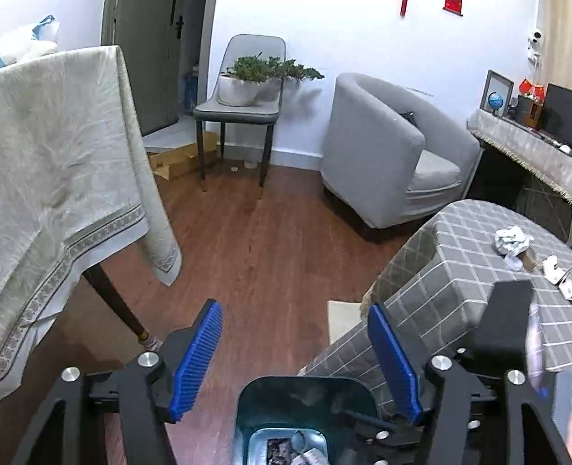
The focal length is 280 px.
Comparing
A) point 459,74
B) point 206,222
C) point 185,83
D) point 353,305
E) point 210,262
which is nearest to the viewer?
point 353,305

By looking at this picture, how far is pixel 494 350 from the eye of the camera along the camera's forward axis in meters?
0.09

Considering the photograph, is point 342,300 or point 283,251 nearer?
point 342,300

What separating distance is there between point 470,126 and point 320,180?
1.12 m

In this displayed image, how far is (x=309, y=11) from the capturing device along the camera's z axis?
1.24 meters

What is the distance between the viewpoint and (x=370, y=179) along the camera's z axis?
1094 mm

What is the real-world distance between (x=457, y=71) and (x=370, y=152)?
1.06 m

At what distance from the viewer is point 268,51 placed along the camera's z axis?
1.33 meters

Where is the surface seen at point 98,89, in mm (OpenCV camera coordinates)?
(-234, -177, 256)

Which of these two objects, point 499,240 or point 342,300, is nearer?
point 499,240

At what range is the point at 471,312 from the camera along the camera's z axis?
0.24 meters

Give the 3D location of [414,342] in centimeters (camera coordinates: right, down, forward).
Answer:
(4.6, 4.0, 8.8)

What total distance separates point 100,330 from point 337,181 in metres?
1.14

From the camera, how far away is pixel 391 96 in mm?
1361

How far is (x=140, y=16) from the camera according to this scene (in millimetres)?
1485

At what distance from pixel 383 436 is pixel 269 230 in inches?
42.91

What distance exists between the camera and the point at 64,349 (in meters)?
0.59

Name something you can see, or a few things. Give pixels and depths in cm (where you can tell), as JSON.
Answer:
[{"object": "grey armchair", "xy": [385, 155], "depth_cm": 99.5}, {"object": "potted plant", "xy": [245, 99], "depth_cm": 126.7}, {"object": "grey checked cloth", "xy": [477, 296], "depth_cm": 25.6}, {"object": "cream cloth", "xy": [22, 186]}, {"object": "dark teal trash bin", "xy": [258, 405], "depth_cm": 46.8}]
